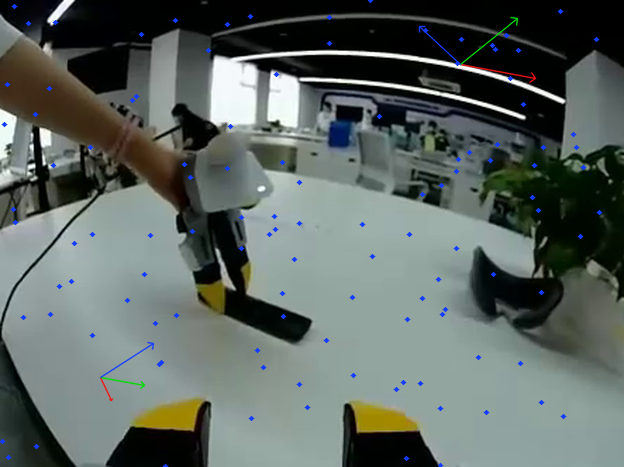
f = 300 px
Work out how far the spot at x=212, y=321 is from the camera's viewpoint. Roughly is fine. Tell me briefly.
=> 32 cm from the camera.
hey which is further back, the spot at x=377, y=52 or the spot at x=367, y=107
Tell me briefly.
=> The spot at x=367, y=107.
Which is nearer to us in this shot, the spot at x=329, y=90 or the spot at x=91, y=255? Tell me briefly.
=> The spot at x=91, y=255 is nearer.
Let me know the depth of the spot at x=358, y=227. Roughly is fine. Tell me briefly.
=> The depth is 70 cm.
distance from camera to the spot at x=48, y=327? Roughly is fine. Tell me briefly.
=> That's 24 cm.
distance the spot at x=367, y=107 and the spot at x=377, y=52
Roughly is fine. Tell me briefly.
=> Close to 120 cm.
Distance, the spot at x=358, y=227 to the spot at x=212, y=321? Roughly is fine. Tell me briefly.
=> Close to 46 cm.
